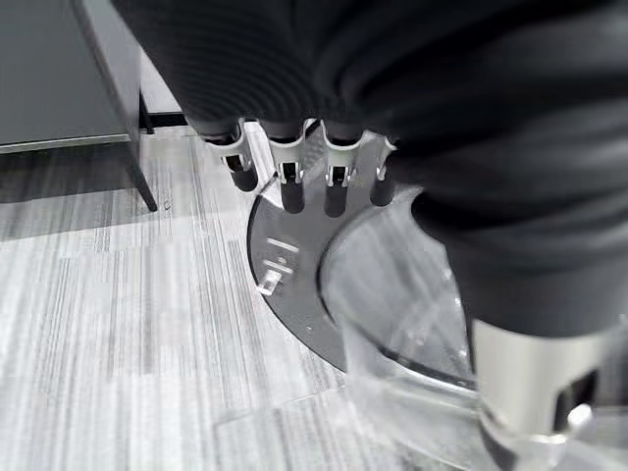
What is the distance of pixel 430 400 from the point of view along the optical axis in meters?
0.245

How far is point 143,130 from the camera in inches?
37.17

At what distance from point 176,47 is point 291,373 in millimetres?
610

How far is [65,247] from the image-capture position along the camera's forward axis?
0.696m

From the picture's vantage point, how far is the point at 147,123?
3.156 ft

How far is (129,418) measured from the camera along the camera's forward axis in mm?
524

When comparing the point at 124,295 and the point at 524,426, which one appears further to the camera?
the point at 124,295

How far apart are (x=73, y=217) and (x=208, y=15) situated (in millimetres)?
903

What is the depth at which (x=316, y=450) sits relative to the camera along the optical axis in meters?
0.538

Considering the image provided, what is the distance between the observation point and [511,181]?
52 millimetres

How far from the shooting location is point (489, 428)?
0.302 feet

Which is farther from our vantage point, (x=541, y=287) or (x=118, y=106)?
(x=118, y=106)

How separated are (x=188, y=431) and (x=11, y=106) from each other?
623 millimetres

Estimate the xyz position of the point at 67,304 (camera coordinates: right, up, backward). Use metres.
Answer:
(-0.513, -0.102, -0.622)

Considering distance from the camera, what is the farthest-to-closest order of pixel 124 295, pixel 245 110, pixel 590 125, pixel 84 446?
pixel 124 295 > pixel 84 446 > pixel 245 110 > pixel 590 125

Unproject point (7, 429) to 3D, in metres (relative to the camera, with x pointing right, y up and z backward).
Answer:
(-0.506, -0.282, -0.486)

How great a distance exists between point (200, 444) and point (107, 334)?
0.923 feet

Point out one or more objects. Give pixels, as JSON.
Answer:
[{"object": "door", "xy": [325, 285]}, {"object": "dark furniture leg", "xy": [143, 184]}]
